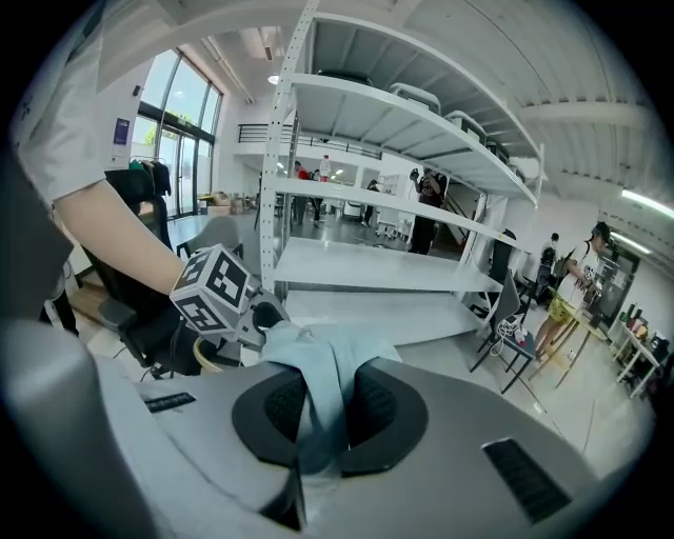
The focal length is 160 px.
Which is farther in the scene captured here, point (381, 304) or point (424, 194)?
point (424, 194)

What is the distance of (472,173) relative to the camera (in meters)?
0.897

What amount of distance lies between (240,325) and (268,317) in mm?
75

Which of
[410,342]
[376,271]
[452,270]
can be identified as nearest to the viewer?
[376,271]

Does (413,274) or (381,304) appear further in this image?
(381,304)

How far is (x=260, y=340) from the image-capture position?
0.206 metres

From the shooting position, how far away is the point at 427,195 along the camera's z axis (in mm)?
1876

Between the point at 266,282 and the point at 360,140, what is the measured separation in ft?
3.620

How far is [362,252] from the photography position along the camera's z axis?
1.118m

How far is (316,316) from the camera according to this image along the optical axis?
1.150 meters

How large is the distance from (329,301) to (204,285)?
1.229 meters

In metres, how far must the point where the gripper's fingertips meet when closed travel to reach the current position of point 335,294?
1.344

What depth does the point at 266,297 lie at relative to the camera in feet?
0.836

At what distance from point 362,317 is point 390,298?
44.3 centimetres

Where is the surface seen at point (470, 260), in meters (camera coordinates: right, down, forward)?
(1.504, -0.092, 1.496)

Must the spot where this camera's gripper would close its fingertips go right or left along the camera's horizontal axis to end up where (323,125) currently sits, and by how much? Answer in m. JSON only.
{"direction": "left", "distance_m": 0.077}

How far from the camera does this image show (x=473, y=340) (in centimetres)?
123.2

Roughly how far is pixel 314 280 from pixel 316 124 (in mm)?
931

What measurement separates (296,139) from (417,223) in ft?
6.371

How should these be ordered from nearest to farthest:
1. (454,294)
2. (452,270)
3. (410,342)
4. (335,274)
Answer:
(335,274) < (410,342) < (452,270) < (454,294)

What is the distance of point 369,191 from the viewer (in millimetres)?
567

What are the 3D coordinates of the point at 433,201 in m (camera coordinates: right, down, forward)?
(1.289, -0.904, 1.859)

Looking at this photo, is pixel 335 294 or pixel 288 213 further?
pixel 335 294

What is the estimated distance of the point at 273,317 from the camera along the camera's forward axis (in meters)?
0.270

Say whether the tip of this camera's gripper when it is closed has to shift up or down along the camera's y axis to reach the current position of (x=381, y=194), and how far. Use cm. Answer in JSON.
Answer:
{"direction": "up", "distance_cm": 34.6}

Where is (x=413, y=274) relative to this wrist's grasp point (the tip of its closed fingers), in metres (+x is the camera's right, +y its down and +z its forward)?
(0.476, -0.018, 0.821)

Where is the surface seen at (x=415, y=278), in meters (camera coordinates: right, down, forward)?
(0.454, 0.058, 0.872)
